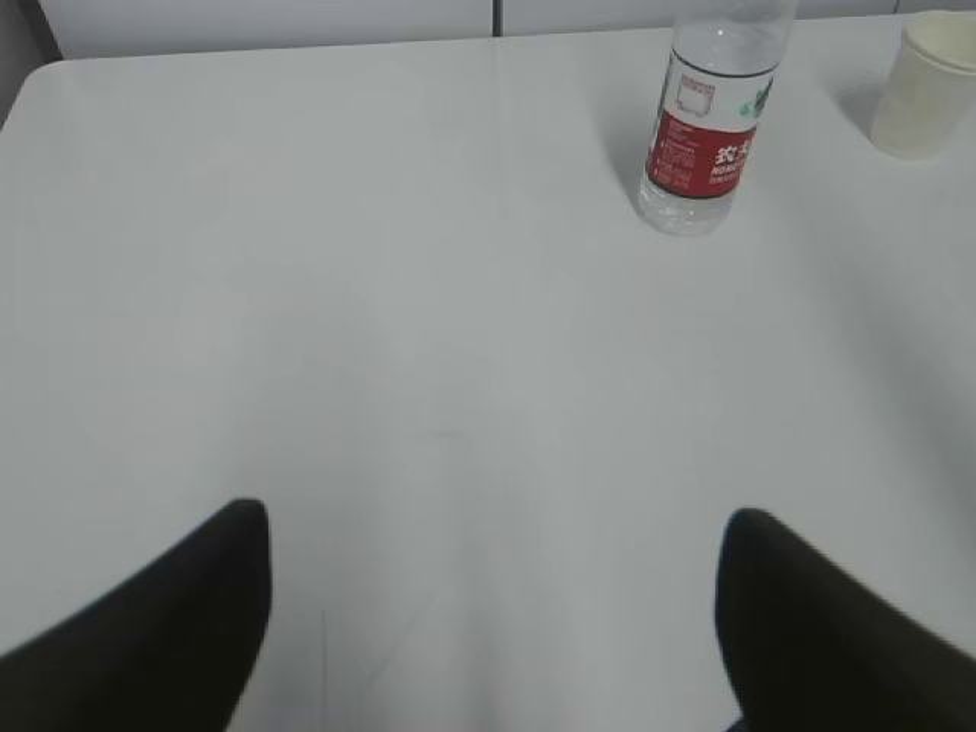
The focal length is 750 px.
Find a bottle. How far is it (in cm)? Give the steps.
Position in the image: (729, 41)
Edge pixels: (660, 97), (756, 123)
Span in pixels = sqrt((756 - 660)^2 + (123 - 97)^2) = 99 px
Actual span ≈ 5.4 cm
Depth = focal length * actual span / span in pixels = 750 * 5.4 / 99 = 40.9 cm
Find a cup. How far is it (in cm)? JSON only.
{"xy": [931, 92], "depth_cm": 50.0}
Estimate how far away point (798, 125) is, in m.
0.559
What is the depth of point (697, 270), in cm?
45.9
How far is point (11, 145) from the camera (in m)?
0.533
